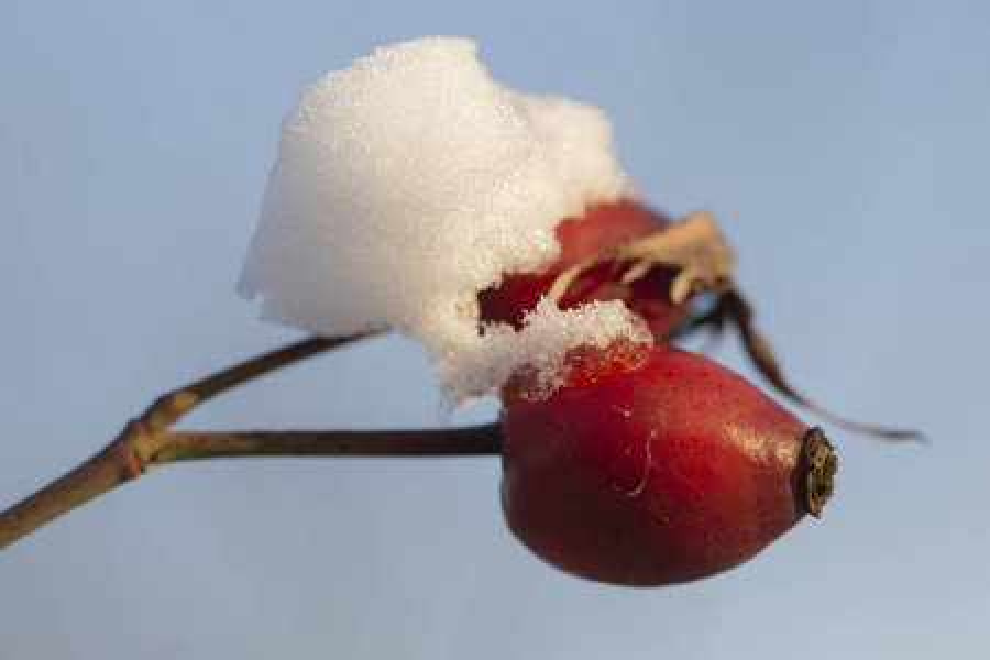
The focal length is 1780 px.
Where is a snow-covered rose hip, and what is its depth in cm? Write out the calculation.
Position in the image: (656, 465)
Opposite edges: (507, 460), (832, 474)
Apparent span = √((832 − 507)² + (474 − 460)²) = 325 px
Physical span ≈ 1.6 cm
Depth = focal length × physical span / apparent span = 1780 × 1.6 / 325 = 8.8 cm
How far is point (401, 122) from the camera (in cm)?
8.9
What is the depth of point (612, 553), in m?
0.090
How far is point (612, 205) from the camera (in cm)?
11.0
